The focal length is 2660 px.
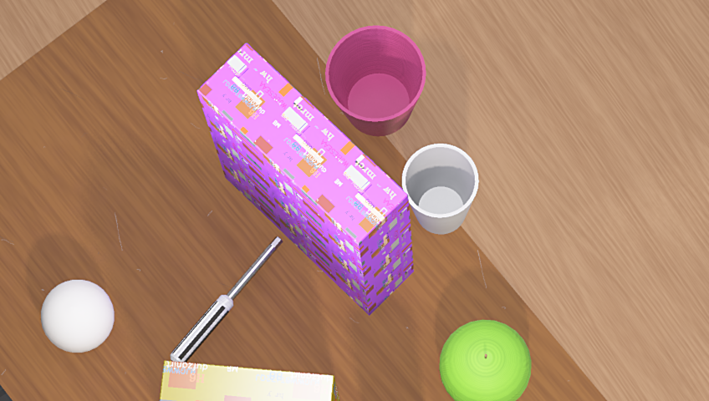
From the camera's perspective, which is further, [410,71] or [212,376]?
[410,71]

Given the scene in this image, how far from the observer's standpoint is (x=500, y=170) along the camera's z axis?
8.126 ft

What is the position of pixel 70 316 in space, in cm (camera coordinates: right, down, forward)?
(-25.5, 10.4, 238.9)

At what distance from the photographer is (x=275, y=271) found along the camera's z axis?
2.460 m

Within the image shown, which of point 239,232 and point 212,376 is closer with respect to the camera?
point 212,376

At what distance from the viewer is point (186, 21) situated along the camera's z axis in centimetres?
252.5

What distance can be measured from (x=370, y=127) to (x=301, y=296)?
16.9 cm

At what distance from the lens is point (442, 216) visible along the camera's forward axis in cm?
236.1

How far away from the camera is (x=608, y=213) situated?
2462 millimetres

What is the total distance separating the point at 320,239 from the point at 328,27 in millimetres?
282

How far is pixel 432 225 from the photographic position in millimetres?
2412

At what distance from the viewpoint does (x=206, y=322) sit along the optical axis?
7.985 feet

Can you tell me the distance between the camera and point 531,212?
246.5cm

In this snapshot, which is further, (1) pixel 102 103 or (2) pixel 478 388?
(1) pixel 102 103

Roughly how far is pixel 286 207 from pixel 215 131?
3.63 inches

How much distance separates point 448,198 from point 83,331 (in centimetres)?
36.0

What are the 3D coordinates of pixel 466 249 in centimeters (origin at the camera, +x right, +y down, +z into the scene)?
(10.3, 4.5, 245.8)
